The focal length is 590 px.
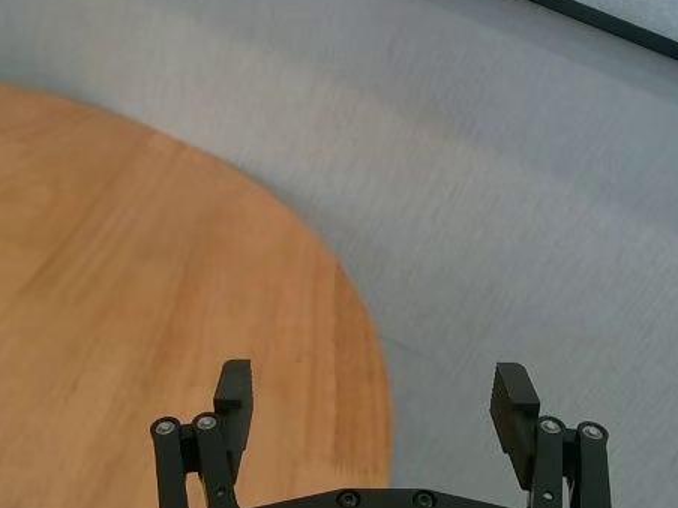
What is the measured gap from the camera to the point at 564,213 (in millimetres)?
527

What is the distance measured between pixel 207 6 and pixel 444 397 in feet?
1.533

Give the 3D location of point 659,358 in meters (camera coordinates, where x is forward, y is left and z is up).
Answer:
(0.568, -0.305, -0.100)

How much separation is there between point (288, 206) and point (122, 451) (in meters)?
0.342

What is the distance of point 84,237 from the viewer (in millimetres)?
414

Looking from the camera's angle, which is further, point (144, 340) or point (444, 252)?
point (444, 252)

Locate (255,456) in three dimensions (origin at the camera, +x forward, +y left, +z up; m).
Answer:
(0.312, 0.043, -0.105)

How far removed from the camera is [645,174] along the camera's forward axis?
0.493 m

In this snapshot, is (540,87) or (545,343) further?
(545,343)

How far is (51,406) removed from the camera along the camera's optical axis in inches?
11.59

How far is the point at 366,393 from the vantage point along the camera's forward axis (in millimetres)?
380

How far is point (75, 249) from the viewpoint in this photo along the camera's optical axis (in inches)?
15.71

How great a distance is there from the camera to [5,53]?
600mm

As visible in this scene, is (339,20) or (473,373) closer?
(339,20)

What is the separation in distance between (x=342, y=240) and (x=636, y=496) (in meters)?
0.424

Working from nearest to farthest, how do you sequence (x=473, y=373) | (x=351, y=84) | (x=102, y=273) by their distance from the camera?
(x=102, y=273) → (x=351, y=84) → (x=473, y=373)

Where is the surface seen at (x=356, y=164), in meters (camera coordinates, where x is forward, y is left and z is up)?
(0.558, -0.016, 0.085)

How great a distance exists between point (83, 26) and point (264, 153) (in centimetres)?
21.8

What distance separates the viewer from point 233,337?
38.1 centimetres

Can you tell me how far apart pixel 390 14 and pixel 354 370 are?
11.62 inches

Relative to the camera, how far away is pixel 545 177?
51.7cm

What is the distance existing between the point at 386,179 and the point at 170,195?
0.198 m

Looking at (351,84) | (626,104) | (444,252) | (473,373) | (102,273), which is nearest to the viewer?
(102,273)
